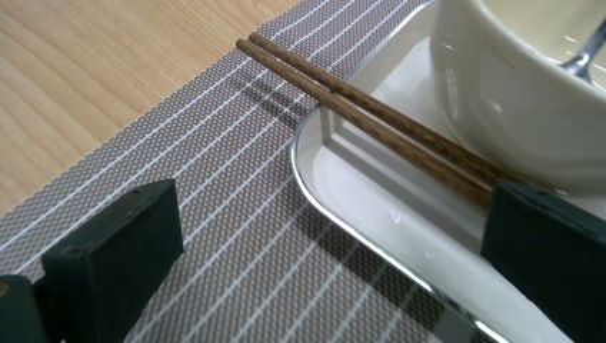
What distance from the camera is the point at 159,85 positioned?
15.8 centimetres

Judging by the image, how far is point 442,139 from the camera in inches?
4.60

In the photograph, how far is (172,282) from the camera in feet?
0.368

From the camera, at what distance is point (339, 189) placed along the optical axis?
5.11 inches

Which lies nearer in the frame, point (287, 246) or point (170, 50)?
point (287, 246)

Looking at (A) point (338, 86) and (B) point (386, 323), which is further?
(A) point (338, 86)

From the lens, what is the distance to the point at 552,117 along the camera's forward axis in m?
0.080

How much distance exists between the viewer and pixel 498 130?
9.7cm

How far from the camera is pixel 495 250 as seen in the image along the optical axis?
8.0 centimetres

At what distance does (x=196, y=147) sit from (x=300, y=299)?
3.12 inches

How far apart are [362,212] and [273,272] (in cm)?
4.2

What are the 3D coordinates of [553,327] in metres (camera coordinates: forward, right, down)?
(0.107, 0.087, 0.054)

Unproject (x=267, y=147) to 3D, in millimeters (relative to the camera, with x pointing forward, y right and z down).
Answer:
(141, -16, -10)

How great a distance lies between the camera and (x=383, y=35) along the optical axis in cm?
18.0

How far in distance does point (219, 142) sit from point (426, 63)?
4.56 inches

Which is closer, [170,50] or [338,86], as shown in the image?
[338,86]

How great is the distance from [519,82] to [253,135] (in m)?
0.102

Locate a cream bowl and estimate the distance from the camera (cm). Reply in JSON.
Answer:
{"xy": [530, 93], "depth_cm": 8.0}

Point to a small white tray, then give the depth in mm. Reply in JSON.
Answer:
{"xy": [372, 215], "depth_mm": 125}
